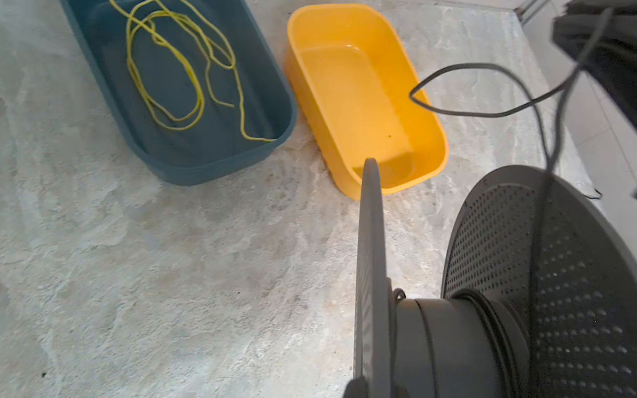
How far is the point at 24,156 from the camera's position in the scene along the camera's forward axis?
1.180 ft

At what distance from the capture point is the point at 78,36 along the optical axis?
0.339 m

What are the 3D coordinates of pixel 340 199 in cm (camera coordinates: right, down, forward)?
(3.1, 0.1, 44.7)

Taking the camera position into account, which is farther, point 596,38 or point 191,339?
point 191,339

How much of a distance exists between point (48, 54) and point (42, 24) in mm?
34

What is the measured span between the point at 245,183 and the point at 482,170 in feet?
1.248

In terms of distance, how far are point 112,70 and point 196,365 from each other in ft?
0.972

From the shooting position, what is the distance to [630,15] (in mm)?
132

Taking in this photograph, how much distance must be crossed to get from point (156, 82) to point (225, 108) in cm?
7.4

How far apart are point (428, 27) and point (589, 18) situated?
0.515 m

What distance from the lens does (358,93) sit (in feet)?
1.648

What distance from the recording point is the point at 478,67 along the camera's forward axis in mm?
622

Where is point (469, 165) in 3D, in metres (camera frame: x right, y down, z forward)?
(0.251, -0.051, 0.540)

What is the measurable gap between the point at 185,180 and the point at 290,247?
128 mm

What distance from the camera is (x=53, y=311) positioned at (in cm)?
33.0

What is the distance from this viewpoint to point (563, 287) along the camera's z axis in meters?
0.097

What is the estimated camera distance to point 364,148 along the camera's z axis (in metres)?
0.477

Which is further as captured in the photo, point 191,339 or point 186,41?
point 186,41

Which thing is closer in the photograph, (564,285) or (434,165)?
(564,285)

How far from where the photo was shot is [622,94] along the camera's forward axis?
151mm

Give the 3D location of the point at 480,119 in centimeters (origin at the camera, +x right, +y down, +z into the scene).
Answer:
(29.0, -13.2, 58.1)

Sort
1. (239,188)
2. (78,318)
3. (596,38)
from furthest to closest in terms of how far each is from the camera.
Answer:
(239,188)
(78,318)
(596,38)

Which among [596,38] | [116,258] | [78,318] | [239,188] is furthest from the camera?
[239,188]
